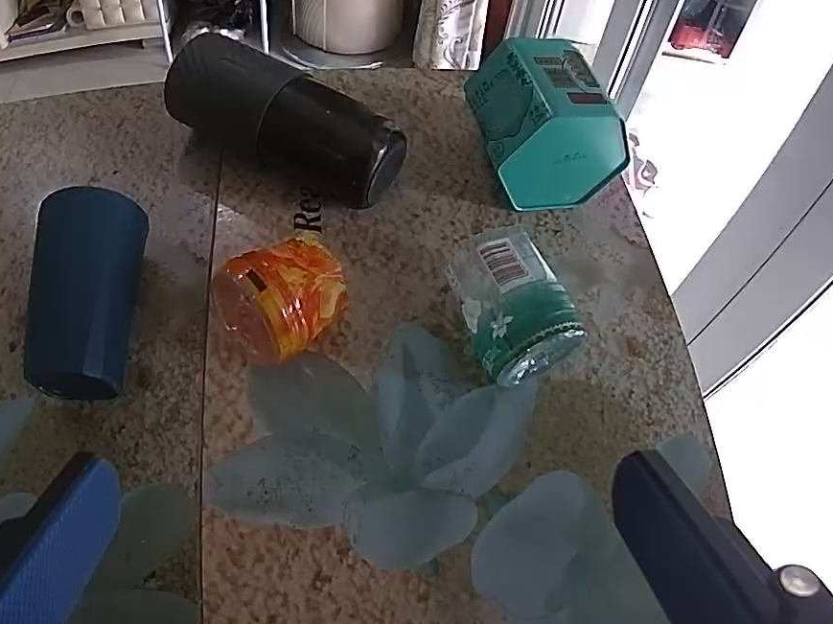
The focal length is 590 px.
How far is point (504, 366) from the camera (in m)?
0.32
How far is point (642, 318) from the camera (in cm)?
38.8
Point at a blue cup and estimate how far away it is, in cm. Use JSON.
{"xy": [88, 244], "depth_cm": 31.8}
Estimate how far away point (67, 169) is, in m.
0.44
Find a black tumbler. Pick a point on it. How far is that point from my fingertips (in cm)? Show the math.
Where the fingertips would meet: pixel (374, 447), depth: about 12.9 cm
Black tumbler: pixel (307, 132), depth: about 38.0 cm
Ahead = object depth - fingertip depth = 38.0 - 12.9 = 25.1 cm
Right of the fingertips: about -4.2 cm
Down from the fingertips: about -13.8 cm
Distance = sqrt(ahead^2 + right^2 + down^2) = sqrt(25.1^2 + (-4.2)^2 + (-13.8)^2) = 28.9 cm
